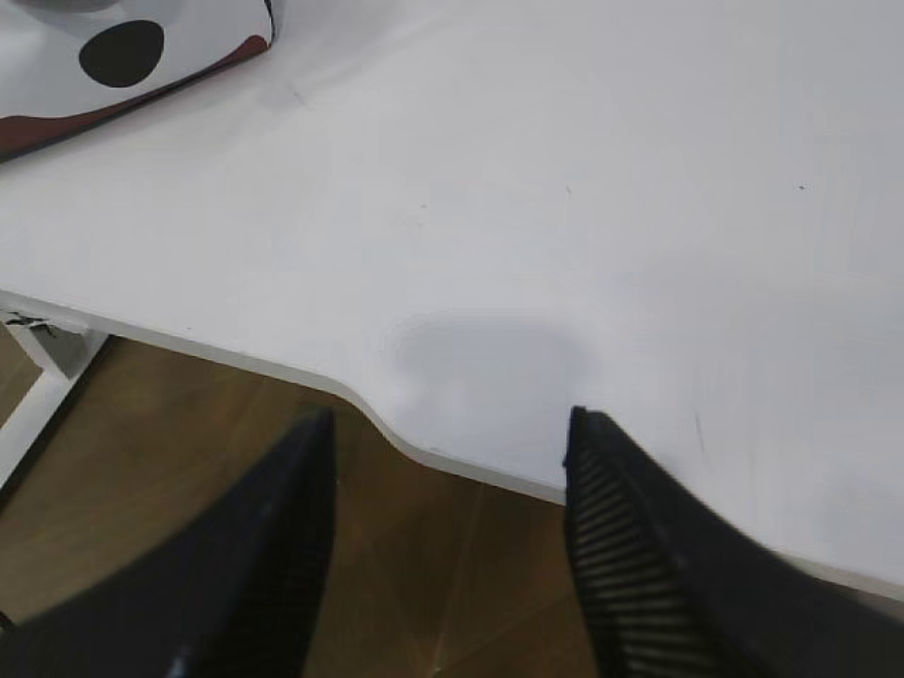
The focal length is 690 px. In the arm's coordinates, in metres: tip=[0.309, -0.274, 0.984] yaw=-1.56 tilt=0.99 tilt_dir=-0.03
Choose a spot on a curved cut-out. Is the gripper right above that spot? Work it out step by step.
Curved cut-out: at (383, 424)
Going straight down, the gripper lands at: (415, 630)
Offset right in the image ≈ -0.016 m
Offset up in the image ≈ 0.094 m
Image right, in the arm's axes = (cos(yaw), sin(yaw)) = (cos(-1.56), sin(-1.56)) = (0.011, -1.000)
Image up, in the arm's axes = (-sin(yaw), cos(yaw)) = (1.000, 0.011)
Move = offset right × image right + offset up × image up = -0.016 × (0.011, -1.000) + 0.094 × (1.000, 0.011) = (0.094, 0.017) m
Target = tip + move = (0.309, -0.274) + (0.094, 0.017) = (0.403, -0.257) m
Length of the move = √(0.094² + 0.017²) = 0.096 m
Lined up (within 0.02 m)? 0.096 ≥ 0.02, so no
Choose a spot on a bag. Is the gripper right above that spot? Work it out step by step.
Bag: at (127, 55)
Going straight down, the gripper lands at: (415, 630)
Offset right in the image ≈ -0.181 m
Offset up in the image ≈ 0.324 m
Image right, in the arm's axes = (cos(yaw), sin(yaw)) = (cos(-1.56), sin(-1.56)) = (0.011, -1.000)
Image up, in the arm's axes = (-sin(yaw), cos(yaw)) = (1.000, 0.011)
Move = offset right × image right + offset up × image up = -0.181 × (0.011, -1.000) + 0.324 × (1.000, 0.011) = (0.322, 0.185) m
Target = tip + move = (0.309, -0.274) + (0.322, 0.185) = (0.631, -0.089) m
Length of the move = √(0.322² + 0.185²) = 0.371 m
Lined up (within 0.02 m)? 0.371 ≥ 0.02, so no
